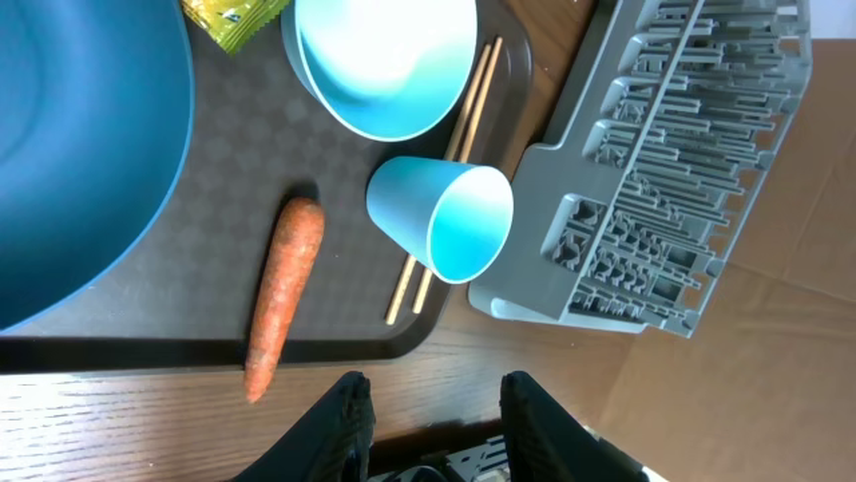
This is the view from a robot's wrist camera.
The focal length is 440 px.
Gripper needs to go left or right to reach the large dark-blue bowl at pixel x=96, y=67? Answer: left
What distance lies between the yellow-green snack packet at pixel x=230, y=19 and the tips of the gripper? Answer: approx. 18.7 centimetres
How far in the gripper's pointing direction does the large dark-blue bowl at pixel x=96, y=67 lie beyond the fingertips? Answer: approx. 12.5 centimetres
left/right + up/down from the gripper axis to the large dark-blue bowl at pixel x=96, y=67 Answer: left 14.1 centimetres, then up 5.8 centimetres
